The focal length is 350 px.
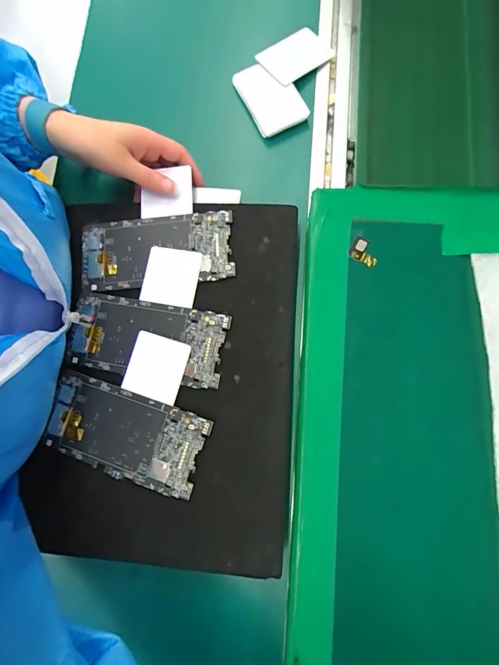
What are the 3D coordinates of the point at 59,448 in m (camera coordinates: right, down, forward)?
(-0.176, 0.108, 0.321)

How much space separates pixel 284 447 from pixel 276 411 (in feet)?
0.108

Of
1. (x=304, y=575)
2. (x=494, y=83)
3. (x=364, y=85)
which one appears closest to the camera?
(x=304, y=575)

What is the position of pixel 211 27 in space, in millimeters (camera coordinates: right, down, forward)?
(-77, -613, 696)

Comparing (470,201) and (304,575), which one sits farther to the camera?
(470,201)

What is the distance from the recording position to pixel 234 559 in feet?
0.948

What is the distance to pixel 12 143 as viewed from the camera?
1.089 ft

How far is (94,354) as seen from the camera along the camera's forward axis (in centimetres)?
33.5

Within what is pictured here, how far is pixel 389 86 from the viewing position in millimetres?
426

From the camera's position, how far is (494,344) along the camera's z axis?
0.322 m

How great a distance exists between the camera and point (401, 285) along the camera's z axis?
347 millimetres

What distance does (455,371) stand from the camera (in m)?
0.324

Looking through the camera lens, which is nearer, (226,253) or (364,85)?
(226,253)

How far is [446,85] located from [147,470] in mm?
515

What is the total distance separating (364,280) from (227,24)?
65.6 centimetres

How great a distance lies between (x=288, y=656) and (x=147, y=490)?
18.1cm

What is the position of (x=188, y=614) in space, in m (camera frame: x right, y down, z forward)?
(-0.058, 0.269, 0.331)

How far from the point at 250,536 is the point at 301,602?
7.2 cm

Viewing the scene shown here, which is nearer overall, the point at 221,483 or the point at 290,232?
the point at 221,483

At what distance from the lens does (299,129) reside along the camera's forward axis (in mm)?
412

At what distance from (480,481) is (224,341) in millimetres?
260

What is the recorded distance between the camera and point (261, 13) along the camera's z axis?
0.612 meters

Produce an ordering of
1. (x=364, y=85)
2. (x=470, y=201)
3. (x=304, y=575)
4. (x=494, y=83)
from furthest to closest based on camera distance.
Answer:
1. (x=494, y=83)
2. (x=364, y=85)
3. (x=470, y=201)
4. (x=304, y=575)
